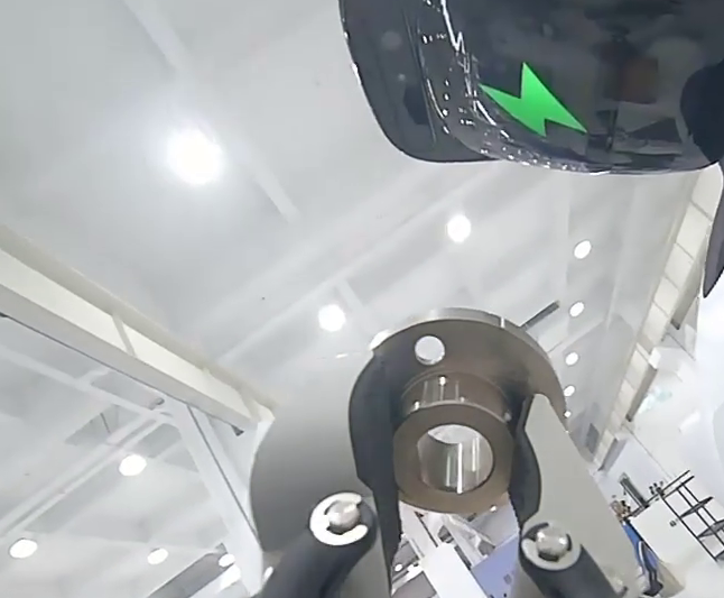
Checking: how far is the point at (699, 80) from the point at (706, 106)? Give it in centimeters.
1.4 centimeters
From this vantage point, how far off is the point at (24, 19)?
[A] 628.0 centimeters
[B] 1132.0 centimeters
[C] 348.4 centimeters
C
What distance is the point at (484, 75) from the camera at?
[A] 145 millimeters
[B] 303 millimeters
B
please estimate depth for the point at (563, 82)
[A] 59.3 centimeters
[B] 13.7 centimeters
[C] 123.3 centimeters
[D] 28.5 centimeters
D
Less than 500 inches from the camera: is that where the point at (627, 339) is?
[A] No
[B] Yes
B
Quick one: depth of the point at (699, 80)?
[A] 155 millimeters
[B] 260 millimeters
B
